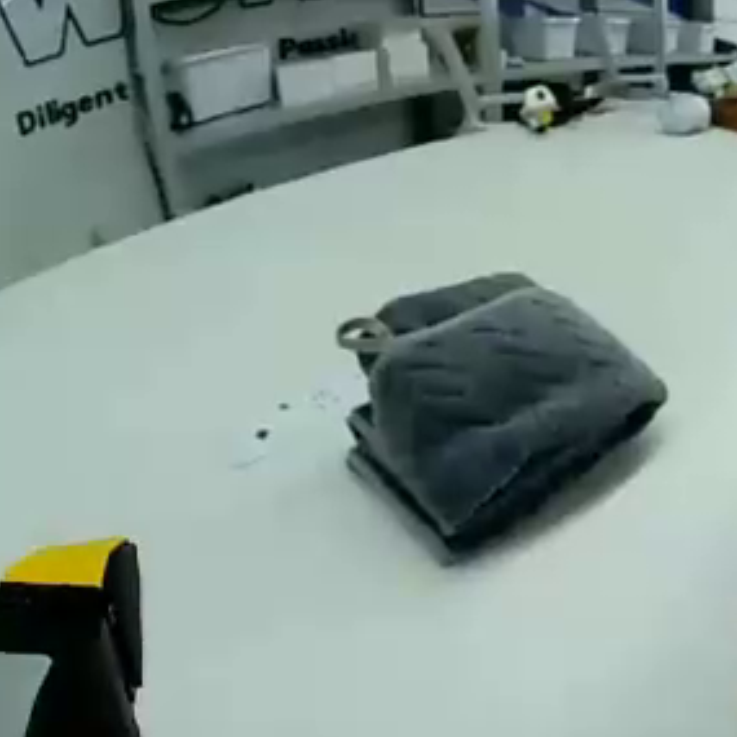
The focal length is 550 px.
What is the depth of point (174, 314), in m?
0.563
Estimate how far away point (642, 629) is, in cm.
24.1
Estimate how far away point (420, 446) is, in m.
0.293
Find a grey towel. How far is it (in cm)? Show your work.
Location: (500, 386)
Endpoints: (416, 295), (561, 484)
Size in the image = √((561 − 416)² + (484 − 295)²) = 238 px
Real size ≈ 14.6 cm
Distance from the camera = focal length × real size / size in the image = 550 × 14.6 / 238 = 33.7 cm
